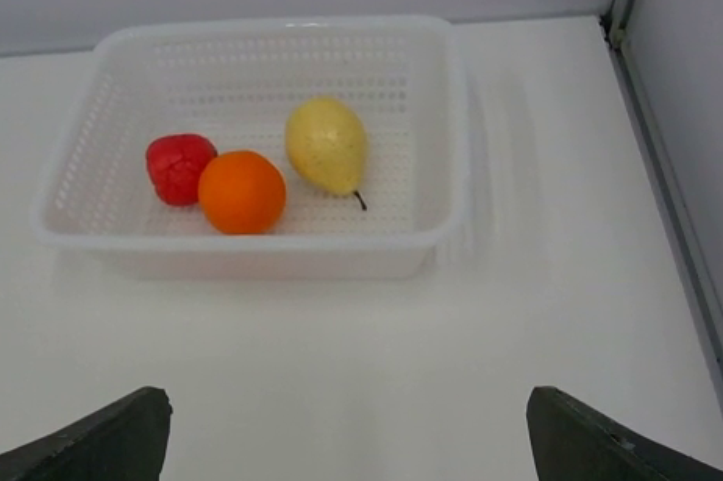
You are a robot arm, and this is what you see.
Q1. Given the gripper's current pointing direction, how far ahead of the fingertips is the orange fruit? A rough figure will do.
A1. 13 in

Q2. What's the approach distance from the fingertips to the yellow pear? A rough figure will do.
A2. 15 in

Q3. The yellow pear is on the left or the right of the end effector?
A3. Left

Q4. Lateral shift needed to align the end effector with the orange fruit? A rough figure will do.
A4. Left 4 in

